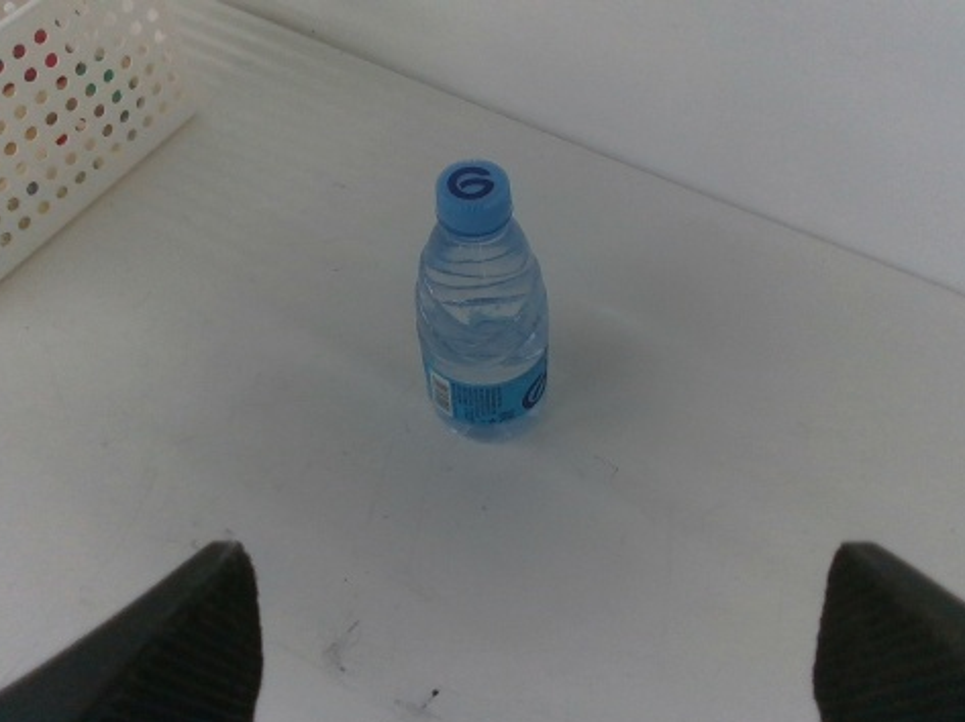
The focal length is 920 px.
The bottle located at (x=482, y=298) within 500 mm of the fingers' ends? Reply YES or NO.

YES.

